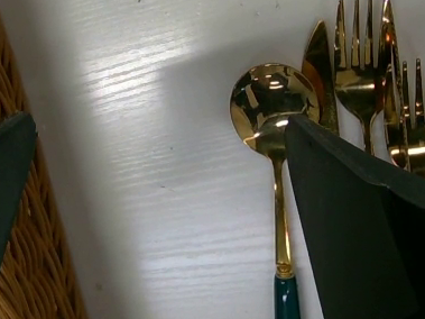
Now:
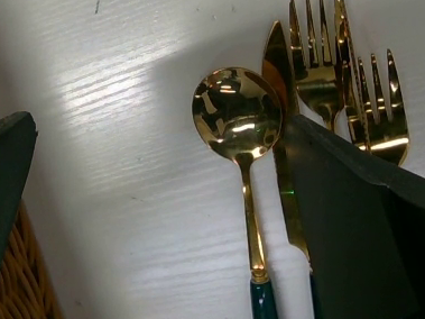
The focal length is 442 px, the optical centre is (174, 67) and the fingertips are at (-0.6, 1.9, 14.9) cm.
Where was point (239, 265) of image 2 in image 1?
[264, 260]
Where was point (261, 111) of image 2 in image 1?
[304, 108]
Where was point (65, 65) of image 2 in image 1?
[104, 51]
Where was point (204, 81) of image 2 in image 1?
[249, 74]
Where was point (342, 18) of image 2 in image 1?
[387, 22]
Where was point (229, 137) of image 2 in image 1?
[265, 132]
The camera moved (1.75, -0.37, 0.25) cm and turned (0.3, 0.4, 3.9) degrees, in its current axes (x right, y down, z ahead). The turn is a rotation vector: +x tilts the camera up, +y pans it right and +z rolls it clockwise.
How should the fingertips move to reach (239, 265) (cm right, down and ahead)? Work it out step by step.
Same point in image 1: (264, 260)
Lens distortion: small
Without the rotation = (264, 260) rotated by (-0.3, -0.4, -3.9) degrees = (274, 256)
Parallax in x = 274 - 239 = 35 px
Pixels from centre = 274 - 174 = 100 px
Depth = (focal length × move right - pixels from centre × move ahead) / parallax = (442 × 1.75 - 100 × 0.25) / 35 = (773.5 - 25) / 35 = 748.5 / 35 = 21.4 cm
Right of the camera = (x - centre x) × depth / focal length = (239 - 174) × 21.4 / 442 = 3.1 cm
Down from the camera = (y - centre y) × depth / focal length = (265 - 67) × 21.4 / 442 = 9.6 cm
Offset = (right, down, depth) - fingertips = (3.1, 9.6, 21.4) - (-0.6, 1.9, 14.9) = (3.7, 7.7, 6.5) cm
Between the fingers? no
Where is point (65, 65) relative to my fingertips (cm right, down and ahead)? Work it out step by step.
Same point in image 1: (104, 51)
Lens distortion: small
Without the rotation = (104, 51) rotated by (-0.3, -0.4, -3.9) degrees = (100, 58)
Parallax in x = 100 - 65 = 35 px
Pixels from centre = 100 - 174 = -74 px
Depth = (focal length × move right - pixels from centre × move ahead) / parallax = (442 × 1.75 - (-74) × 0.25) / 35 = (773.5 - (-18.5)) / 35 = 792 / 35 = 22.6 cm
Right of the camera = (x - centre x) × depth / focal length = (65 - 174) × 22.6 / 442 = -5.6 cm
Down from the camera = (y - centre y) × depth / focal length = (65 - 67) × 22.6 / 442 = -0.1 cm
Offset = (right, down, depth) - fingertips = (-5.6, -0.1, 22.6) - (-0.6, 1.9, 14.9) = (-5.0, -2.0, 7.7) cm
Between the fingers? no
